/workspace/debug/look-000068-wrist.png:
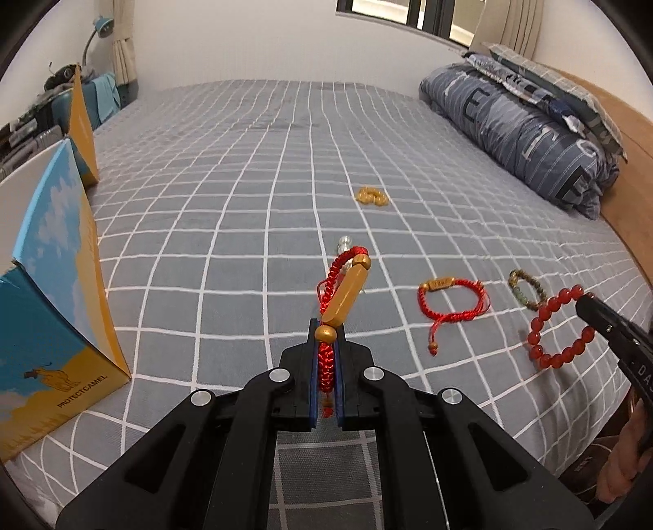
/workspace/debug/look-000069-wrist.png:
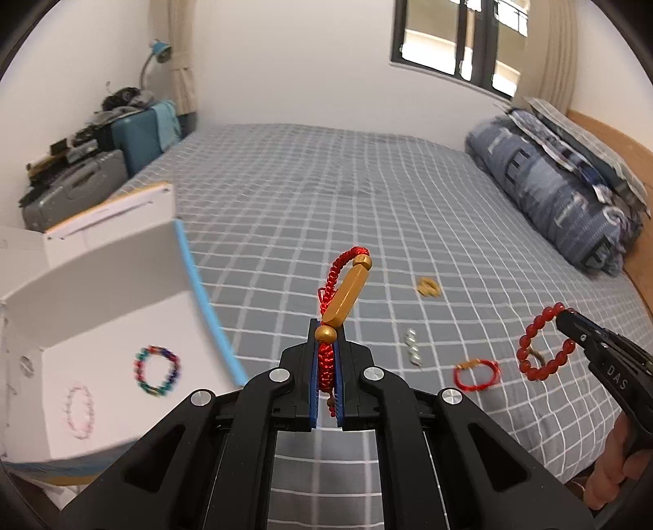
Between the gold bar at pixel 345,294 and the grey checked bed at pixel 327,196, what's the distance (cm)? 57.0
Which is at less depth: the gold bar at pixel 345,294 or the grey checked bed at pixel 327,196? gold bar
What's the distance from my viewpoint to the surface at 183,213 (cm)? 51.6
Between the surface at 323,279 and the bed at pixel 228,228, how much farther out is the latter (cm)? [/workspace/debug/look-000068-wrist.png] 3.0
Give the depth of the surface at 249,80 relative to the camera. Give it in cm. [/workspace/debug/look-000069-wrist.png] 91.6
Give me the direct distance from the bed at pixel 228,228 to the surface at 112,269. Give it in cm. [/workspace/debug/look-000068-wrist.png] 12.6
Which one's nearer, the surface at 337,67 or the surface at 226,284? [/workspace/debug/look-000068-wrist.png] surface at 226,284
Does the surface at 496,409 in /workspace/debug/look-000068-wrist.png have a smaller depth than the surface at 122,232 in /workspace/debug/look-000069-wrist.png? yes
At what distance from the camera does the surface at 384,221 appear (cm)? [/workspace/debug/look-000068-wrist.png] 26.3
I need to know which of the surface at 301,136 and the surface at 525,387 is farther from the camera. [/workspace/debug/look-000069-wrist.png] surface at 301,136
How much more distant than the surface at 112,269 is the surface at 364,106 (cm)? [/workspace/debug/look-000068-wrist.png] 60.1
